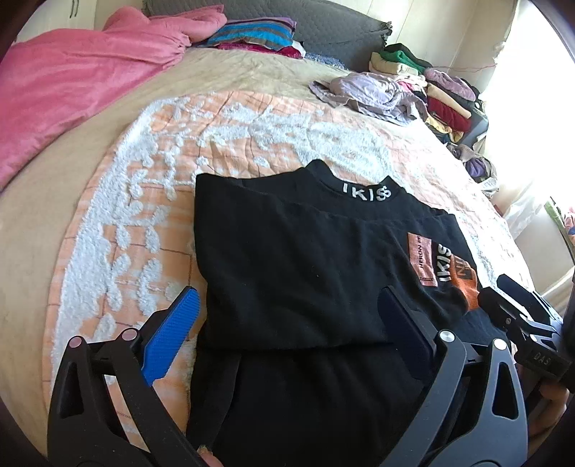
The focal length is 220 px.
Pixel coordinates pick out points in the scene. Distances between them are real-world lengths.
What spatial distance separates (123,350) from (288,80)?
85.0 centimetres

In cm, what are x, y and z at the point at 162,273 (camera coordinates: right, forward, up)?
(-10.7, 16.6, -3.8)

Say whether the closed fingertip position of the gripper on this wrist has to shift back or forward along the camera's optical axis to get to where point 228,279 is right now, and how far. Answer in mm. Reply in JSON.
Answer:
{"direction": "forward", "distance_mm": 26}

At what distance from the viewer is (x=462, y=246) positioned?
0.273 meters

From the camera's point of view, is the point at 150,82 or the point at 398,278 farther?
the point at 150,82

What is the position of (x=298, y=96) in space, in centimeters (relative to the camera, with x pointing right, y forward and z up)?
(3.2, 56.6, 38.8)

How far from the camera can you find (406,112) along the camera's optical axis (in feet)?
2.245

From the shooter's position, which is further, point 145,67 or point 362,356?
point 145,67

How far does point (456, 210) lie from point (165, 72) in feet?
3.244

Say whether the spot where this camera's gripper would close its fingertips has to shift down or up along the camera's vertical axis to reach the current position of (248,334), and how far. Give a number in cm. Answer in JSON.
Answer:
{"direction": "down", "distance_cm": 3.4}

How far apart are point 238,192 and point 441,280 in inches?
10.15

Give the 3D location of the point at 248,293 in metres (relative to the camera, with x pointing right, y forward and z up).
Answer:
(-0.028, 0.152, -0.046)

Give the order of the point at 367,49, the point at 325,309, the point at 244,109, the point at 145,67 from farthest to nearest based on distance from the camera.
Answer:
the point at 367,49 → the point at 145,67 → the point at 244,109 → the point at 325,309

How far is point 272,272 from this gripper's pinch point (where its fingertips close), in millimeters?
40

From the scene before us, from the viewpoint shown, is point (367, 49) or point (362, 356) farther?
point (367, 49)

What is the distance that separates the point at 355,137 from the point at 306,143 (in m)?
0.140

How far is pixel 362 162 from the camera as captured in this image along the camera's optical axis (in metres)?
0.371

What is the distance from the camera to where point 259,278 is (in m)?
0.163

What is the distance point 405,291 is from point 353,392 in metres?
0.113

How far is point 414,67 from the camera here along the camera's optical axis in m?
1.157

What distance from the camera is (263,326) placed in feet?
0.452

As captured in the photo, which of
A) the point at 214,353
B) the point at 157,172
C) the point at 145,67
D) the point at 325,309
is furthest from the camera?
the point at 145,67

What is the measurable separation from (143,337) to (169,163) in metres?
0.241

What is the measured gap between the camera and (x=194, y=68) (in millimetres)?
618

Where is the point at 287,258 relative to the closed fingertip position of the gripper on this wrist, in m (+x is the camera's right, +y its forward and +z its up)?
(0.001, 0.049, 0.011)

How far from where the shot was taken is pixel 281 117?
0.404 metres

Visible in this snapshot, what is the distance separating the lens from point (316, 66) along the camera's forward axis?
1.092 m
